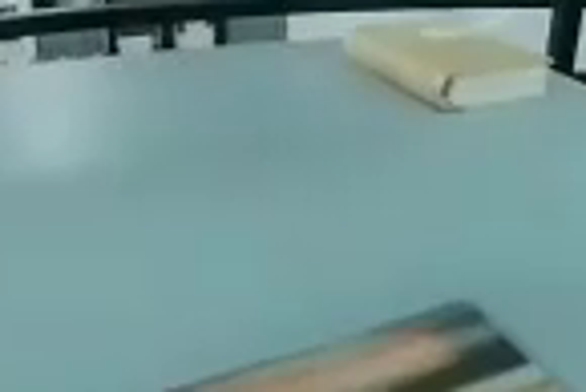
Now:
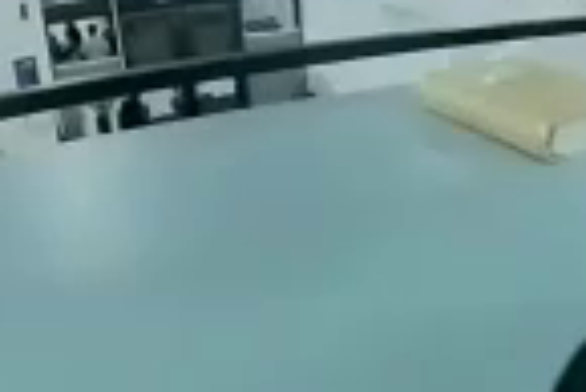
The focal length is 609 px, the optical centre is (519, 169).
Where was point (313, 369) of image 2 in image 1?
[168, 250]
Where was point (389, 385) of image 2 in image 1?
[228, 267]
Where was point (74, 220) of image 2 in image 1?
[4, 128]
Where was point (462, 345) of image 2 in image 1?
[303, 244]
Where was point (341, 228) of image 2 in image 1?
[232, 148]
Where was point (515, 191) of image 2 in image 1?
[402, 132]
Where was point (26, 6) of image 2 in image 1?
out of view
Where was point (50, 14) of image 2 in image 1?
out of view
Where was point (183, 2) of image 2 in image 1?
out of view
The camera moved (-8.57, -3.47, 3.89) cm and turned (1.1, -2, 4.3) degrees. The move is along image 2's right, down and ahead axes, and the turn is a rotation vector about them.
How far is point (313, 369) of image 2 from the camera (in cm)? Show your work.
Same point in image 1: (168, 250)
Lens distortion: too large to triangulate
Depth by eye: about 30.4 cm
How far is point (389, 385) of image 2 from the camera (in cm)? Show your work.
Same point in image 1: (228, 267)
Lens distortion: too large to triangulate
Depth by eye: about 29.8 cm
